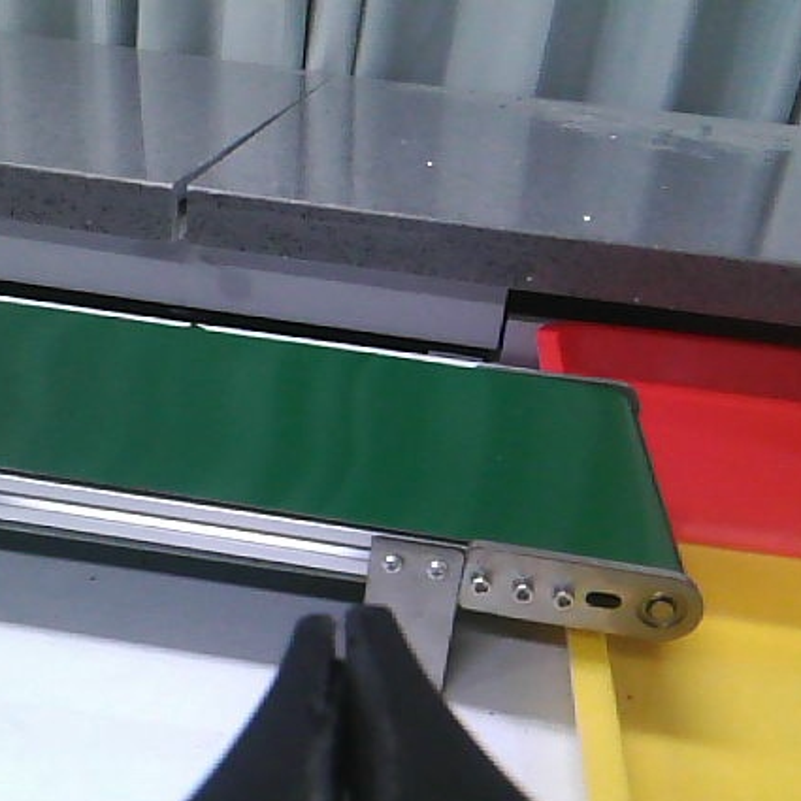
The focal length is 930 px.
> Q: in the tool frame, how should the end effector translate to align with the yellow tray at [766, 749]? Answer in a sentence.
Shift 0.152 m to the right and 0.156 m down.
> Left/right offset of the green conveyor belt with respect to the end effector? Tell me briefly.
Something like 0.031 m to the left.
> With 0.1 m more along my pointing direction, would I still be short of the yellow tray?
Yes
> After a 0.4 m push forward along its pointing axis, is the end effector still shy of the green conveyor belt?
No
